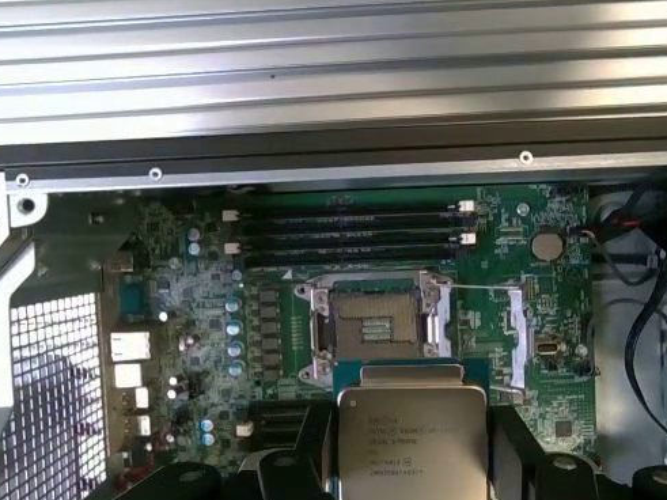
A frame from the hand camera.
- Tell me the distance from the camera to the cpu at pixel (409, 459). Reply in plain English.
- 0.135 metres from the camera.
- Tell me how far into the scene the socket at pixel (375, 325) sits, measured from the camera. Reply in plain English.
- I'd estimate 0.345 metres.
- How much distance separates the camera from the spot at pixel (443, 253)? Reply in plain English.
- 0.344 metres from the camera.
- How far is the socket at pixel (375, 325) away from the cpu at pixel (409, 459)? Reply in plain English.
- About 0.211 metres apart.
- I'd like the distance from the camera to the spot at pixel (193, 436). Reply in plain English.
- Around 0.359 metres.
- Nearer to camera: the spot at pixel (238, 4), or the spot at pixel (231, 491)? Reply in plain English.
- Looks like the spot at pixel (231, 491).
